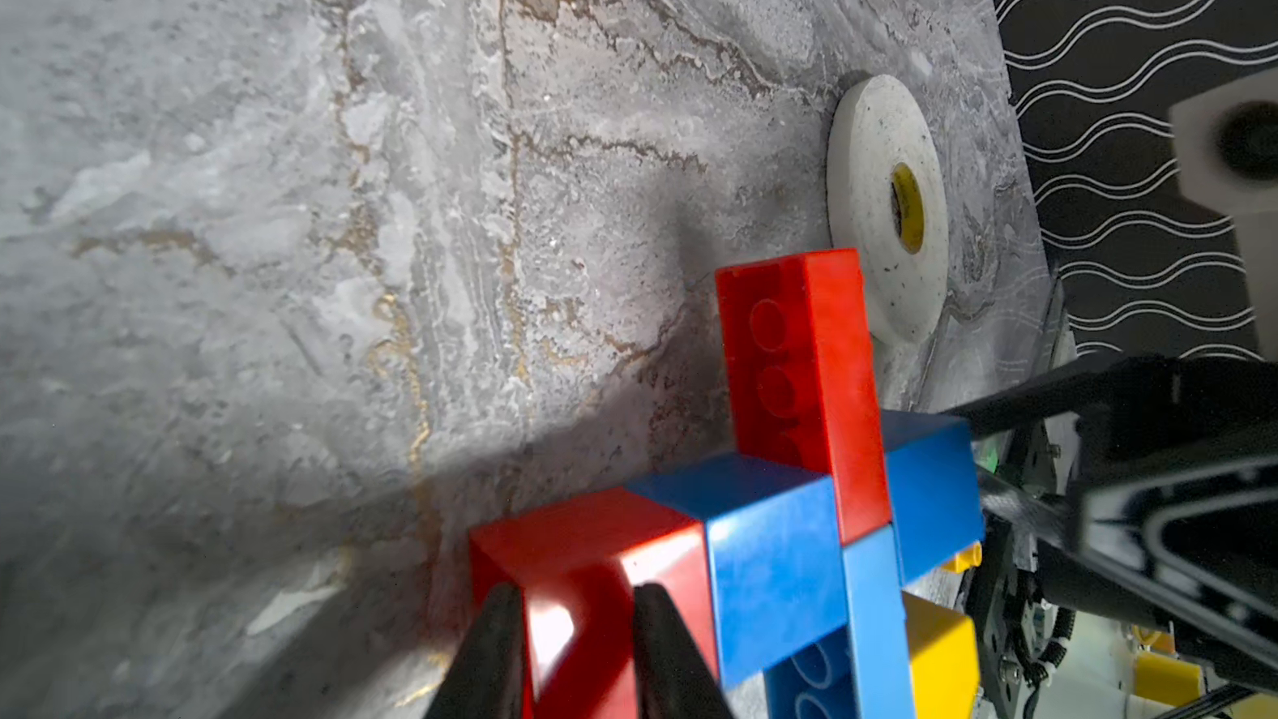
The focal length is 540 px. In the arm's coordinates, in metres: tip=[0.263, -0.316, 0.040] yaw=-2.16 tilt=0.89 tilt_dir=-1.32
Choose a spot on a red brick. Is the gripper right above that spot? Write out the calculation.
Red brick: pixel (586, 694)
Going straight down, the gripper lands at: (585, 619)
Error right in the picture ≈ -0.001 m
Error up in the picture ≈ -0.011 m
Picture right, in the arm's axes = (cos(yaw), sin(yaw)) = (cos(-2.16), sin(-2.16)) = (-0.556, -0.831)
Picture up, in the arm's axes = (-sin(yaw), cos(yaw)) = (0.831, -0.556)
Move = error right × picture right + error up × picture up = -0.001 × (-0.556, -0.831) + (-0.011) × (0.831, -0.556) = (-0.009, 0.007) m
Goal = tip + move = (0.263, -0.316) + (-0.009, 0.007) = (0.254, -0.309) m
Distance to move = √((-0.009)² + 0.007²) = 0.011 m
Lined up (within 0.02 m)? 0.011 < 0.02, so yes
